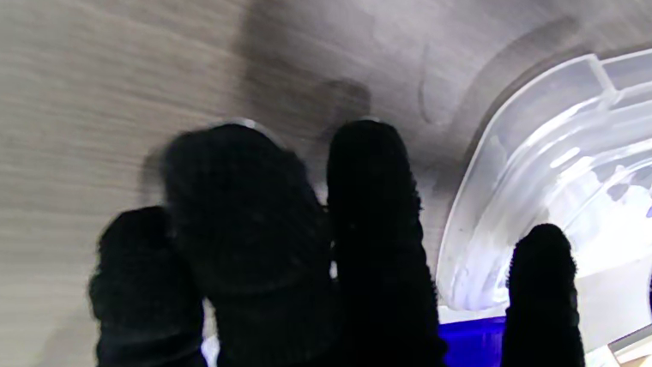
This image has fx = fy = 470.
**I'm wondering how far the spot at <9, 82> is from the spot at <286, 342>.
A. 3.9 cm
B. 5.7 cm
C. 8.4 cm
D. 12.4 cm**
B.

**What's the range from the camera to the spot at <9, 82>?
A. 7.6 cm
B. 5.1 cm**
A.

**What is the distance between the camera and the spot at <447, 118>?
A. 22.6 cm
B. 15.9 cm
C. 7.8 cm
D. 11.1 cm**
D.

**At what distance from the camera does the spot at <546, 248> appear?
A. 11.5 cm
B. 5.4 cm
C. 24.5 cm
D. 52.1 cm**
A.

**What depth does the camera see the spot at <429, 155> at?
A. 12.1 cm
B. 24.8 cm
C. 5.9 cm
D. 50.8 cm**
A.

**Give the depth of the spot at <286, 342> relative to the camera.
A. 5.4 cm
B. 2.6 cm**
A.

